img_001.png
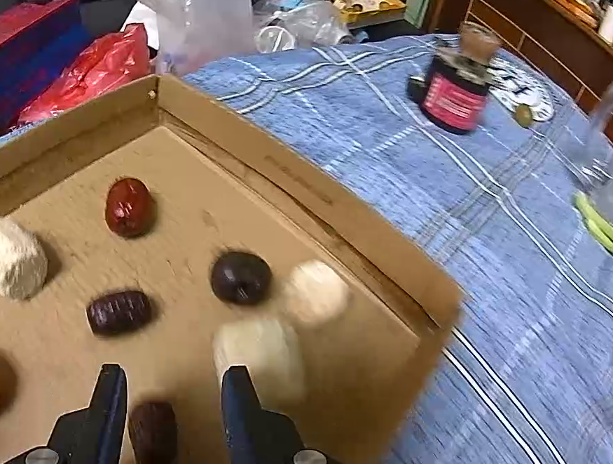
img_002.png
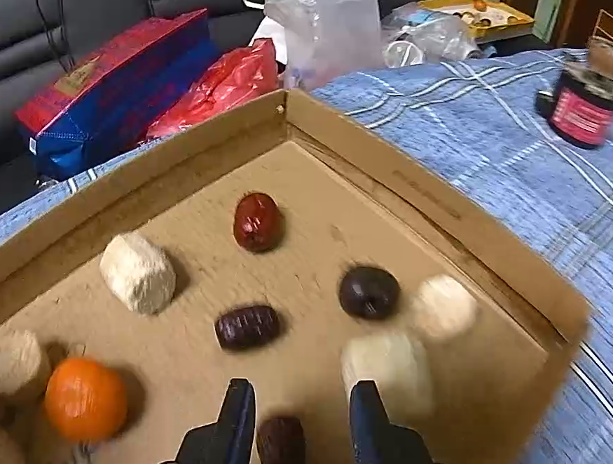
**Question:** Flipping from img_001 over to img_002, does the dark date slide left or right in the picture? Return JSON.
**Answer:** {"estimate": "right"}

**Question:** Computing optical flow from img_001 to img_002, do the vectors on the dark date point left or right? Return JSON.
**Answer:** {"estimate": "right"}

